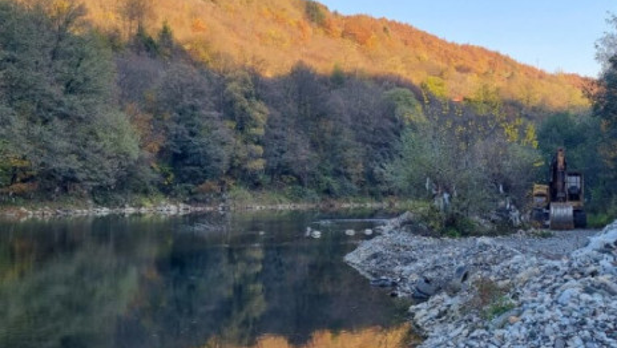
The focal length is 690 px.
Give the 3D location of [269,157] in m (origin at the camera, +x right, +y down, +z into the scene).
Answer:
(-3.79, -1.71, 73.86)

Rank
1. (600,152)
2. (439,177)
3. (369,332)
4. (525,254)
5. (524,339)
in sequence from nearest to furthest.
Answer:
(524,339), (369,332), (525,254), (439,177), (600,152)

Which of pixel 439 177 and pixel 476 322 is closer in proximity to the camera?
pixel 476 322

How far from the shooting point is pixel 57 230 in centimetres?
3843

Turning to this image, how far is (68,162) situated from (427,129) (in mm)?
29396

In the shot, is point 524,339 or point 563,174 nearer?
point 524,339

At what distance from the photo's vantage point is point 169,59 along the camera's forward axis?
256 ft

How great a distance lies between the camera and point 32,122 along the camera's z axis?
168 ft

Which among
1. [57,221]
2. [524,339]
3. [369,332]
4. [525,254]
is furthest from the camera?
[57,221]

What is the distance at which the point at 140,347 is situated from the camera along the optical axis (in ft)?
44.1

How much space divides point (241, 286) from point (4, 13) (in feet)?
121

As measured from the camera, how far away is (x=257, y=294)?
758 inches

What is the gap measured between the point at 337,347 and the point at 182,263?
43.6ft

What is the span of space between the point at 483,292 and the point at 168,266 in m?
13.9

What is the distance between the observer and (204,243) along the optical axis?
32.4m

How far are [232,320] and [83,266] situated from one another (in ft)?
33.6

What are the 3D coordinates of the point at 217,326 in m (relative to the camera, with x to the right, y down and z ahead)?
(-1.86, 3.24, 15.28)

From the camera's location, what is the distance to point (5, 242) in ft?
103

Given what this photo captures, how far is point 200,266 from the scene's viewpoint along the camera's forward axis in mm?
24699

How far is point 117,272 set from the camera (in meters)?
22.9

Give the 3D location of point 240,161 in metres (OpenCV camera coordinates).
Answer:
(-6.38, -1.22, 69.93)

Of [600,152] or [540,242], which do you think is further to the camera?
[600,152]

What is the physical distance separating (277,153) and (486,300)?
203ft
